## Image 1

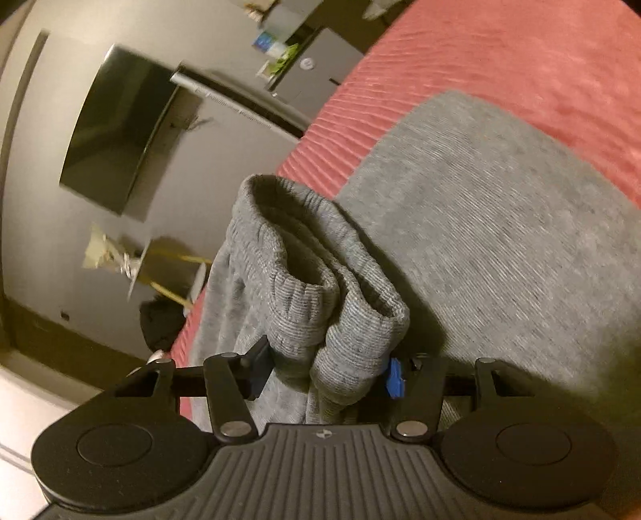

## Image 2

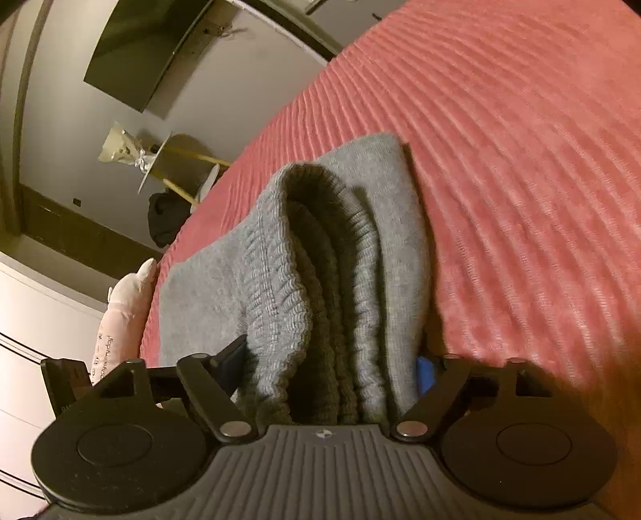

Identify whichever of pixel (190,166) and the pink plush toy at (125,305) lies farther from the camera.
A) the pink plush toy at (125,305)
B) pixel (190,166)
B
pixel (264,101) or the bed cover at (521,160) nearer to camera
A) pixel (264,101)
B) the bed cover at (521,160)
B
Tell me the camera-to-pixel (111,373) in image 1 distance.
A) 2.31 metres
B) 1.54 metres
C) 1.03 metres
A
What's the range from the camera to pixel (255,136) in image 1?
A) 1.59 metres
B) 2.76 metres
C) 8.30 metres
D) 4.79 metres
A
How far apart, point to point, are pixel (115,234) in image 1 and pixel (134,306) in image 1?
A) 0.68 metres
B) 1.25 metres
A
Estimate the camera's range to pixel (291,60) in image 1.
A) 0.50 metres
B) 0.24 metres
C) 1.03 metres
C
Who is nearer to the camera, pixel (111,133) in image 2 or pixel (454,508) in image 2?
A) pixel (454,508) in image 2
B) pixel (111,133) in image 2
A
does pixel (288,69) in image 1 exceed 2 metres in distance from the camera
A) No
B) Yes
A
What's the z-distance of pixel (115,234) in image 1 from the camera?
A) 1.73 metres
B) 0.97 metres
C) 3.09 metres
A
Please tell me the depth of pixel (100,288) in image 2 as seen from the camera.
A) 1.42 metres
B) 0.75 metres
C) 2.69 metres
C
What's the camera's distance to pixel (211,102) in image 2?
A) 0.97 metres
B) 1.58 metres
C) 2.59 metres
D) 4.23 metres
B
